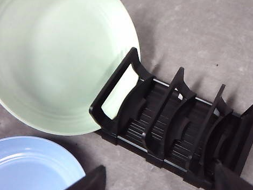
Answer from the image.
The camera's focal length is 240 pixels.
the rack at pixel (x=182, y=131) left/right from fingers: Right 3.1 cm.
